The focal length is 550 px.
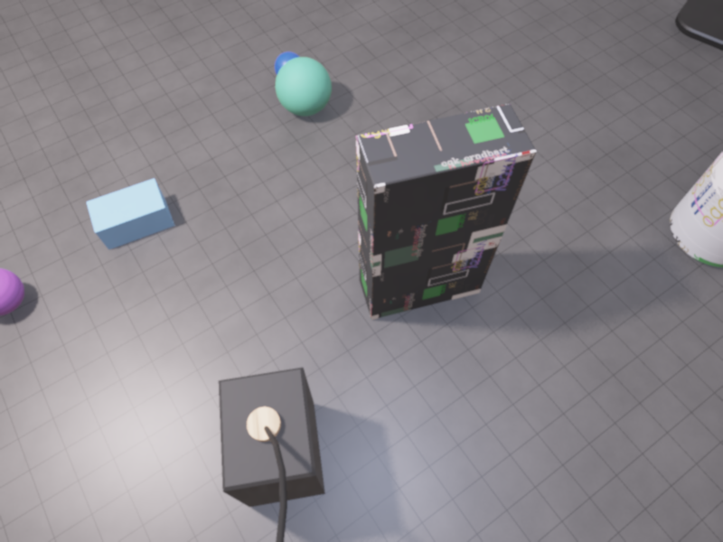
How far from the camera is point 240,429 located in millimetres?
334

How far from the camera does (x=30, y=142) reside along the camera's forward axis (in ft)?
1.84

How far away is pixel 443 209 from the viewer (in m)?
0.34

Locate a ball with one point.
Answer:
(303, 86)

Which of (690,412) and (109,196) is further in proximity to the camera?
(109,196)

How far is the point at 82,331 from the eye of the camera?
1.512ft

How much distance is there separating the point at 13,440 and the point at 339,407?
0.817 feet

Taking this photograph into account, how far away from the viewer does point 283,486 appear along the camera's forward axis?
264 millimetres

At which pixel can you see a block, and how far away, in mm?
[129, 214], 483 mm

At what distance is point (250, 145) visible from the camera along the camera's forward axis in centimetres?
55.8

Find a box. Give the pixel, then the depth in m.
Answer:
(436, 205), 0.337 m

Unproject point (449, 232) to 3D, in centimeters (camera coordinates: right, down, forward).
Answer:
(5.9, -2.6, 37.0)

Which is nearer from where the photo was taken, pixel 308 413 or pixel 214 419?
pixel 308 413

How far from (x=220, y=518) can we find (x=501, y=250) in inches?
12.46

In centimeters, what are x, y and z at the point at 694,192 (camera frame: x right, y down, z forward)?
(28.2, -6.6, 46.5)

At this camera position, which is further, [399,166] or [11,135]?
[11,135]

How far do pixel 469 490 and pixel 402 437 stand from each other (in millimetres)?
60

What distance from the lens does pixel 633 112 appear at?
0.58 meters

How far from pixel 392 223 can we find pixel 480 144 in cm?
7.0

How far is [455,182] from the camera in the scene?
32.2cm
